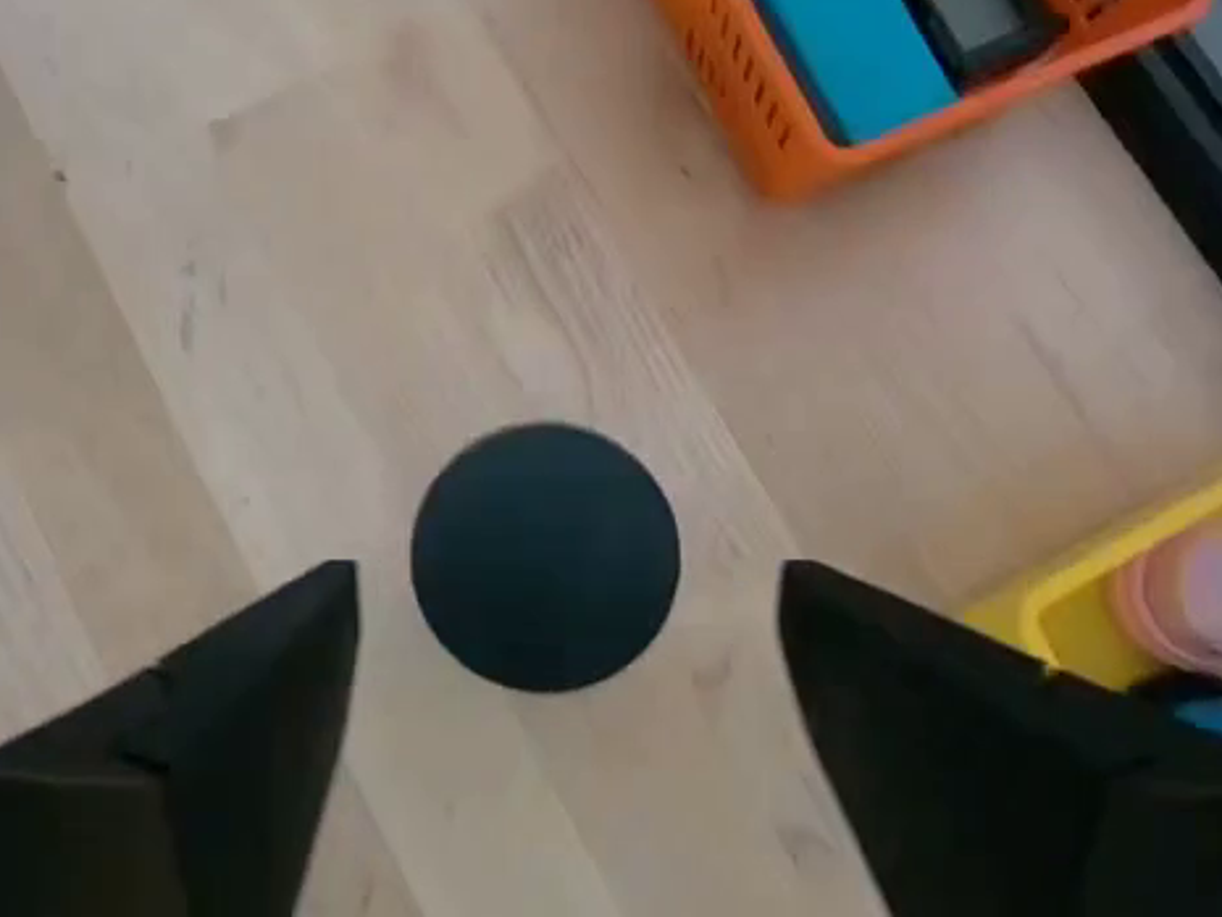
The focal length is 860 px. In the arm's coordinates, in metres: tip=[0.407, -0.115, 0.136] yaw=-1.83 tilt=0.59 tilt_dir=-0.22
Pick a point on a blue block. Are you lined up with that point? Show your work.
Blue block: at (834, 11)
Going straight down, the gripper lands at: (559, 604)
Gap right in the image ≈ 0.082 m
Gap up in the image ≈ 0.166 m
Image right, in the arm's axes = (cos(yaw), sin(yaw)) = (cos(-1.83), sin(-1.83)) = (-0.256, -0.967)
Image up, in the arm's axes = (-sin(yaw), cos(yaw)) = (0.967, -0.256)
Move = gap right × image right + gap up × image up = 0.082 × (-0.256, -0.967) + 0.166 × (0.967, -0.256) = (0.140, -0.122) m
Target = tip + move = (0.407, -0.115) + (0.140, -0.122) = (0.547, -0.237) m
Length of the move = √(0.140² + (-0.122)²) = 0.186 m
Lined up (within 0.02 m)? 0.186 ≥ 0.02, so no
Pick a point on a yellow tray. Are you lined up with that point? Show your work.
Yellow tray: at (1073, 639)
Going straight down, the gripper lands at: (559, 604)
Gap right in the image ≈ 0.151 m
Gap up in the image ≈ -0.003 m
Image right, in the arm's axes = (cos(yaw), sin(yaw)) = (cos(-1.83), sin(-1.83)) = (-0.256, -0.967)
Image up, in the arm's axes = (-sin(yaw), cos(yaw)) = (0.967, -0.256)
Move = gap right × image right + gap up × image up = 0.151 × (-0.256, -0.967) + (-0.003) × (0.967, -0.256) = (-0.042, -0.145) m
Target = tip + move = (0.407, -0.115) + (-0.042, -0.145) = (0.365, -0.260) m
Length of the move = √((-0.042)² + (-0.145)²) = 0.151 m
Lined up (within 0.02 m)? 0.151 ≥ 0.02, so no
